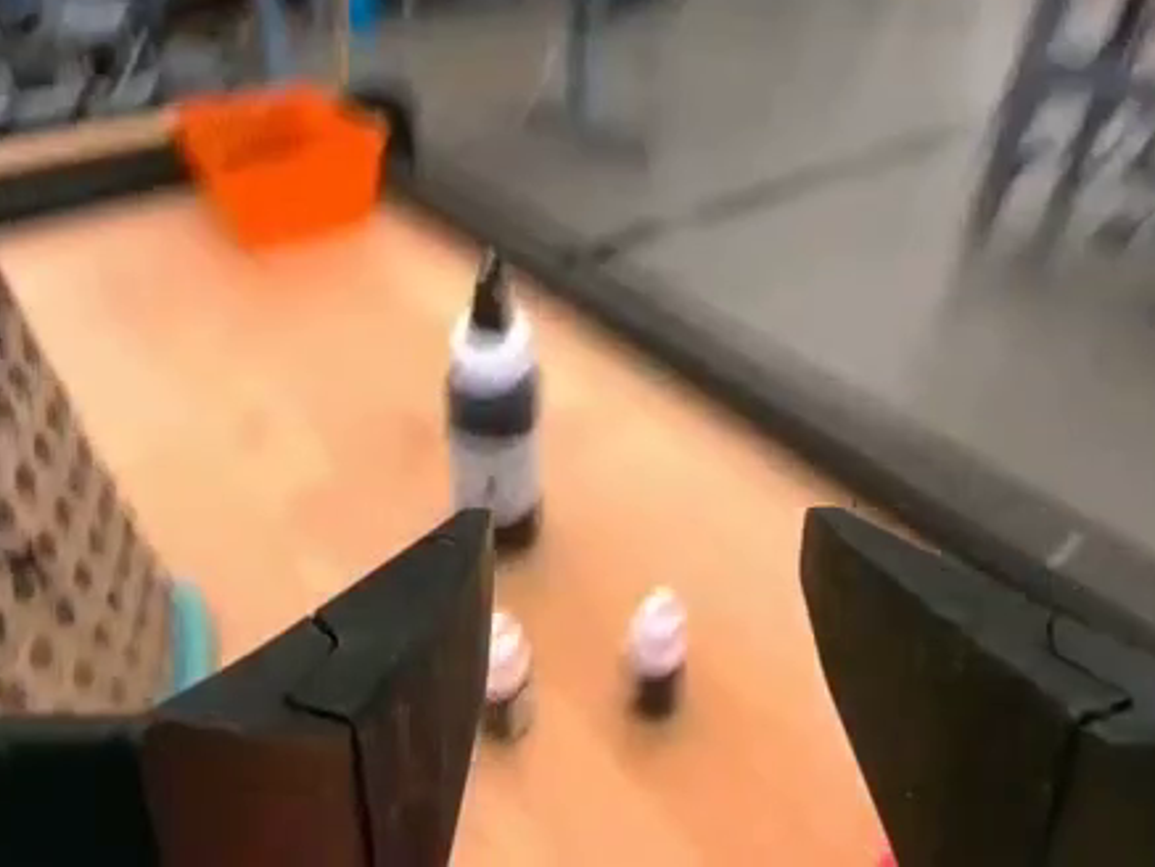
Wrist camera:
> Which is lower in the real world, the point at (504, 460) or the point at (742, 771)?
point at (742, 771)
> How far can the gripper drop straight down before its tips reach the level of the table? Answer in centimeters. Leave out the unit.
16
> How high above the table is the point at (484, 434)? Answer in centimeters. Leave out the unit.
6
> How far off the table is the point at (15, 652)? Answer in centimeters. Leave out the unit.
8
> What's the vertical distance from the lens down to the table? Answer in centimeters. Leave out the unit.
24
